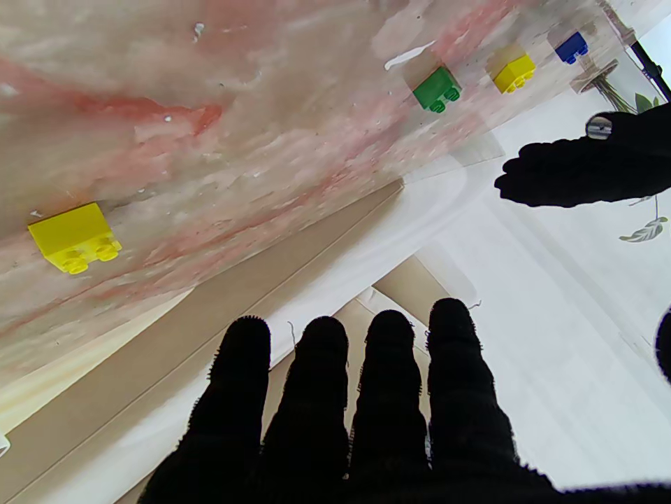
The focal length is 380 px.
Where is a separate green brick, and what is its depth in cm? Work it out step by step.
Location: (436, 92)
Edge pixels: (421, 105), (454, 78)
Span in the image = √((454 - 421)² + (105 - 78)²) = 43 px
True span ≈ 3.4 cm
Distance from the camera = focal length × true span / span in the image = 380 × 3.4 / 43 = 30.0 cm
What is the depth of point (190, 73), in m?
0.163
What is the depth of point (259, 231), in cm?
43.9
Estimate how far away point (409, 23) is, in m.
0.226
